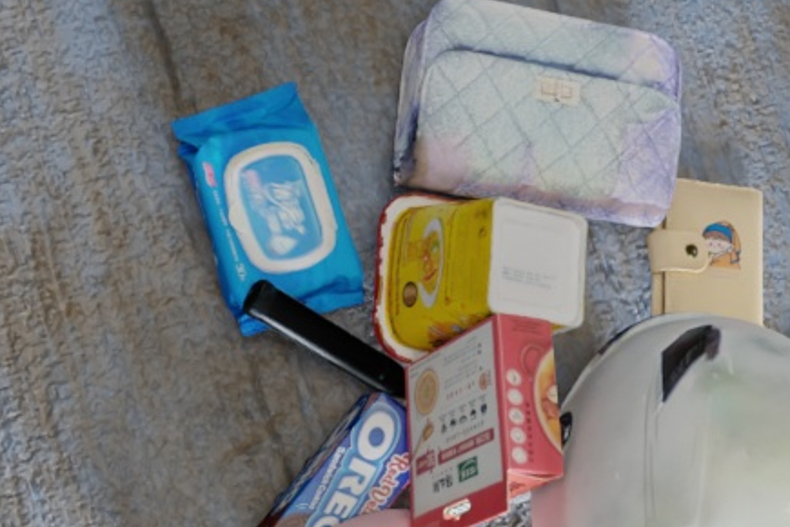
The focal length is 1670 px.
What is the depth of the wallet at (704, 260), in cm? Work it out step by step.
Edges: (704, 181), (704, 314)
Actual size ≈ 9.5 cm
Size in pixels = 314 - 181 = 133 px
Depth = focal length × actual size / size in pixels = 1670 × 9.5 / 133 = 119.3 cm
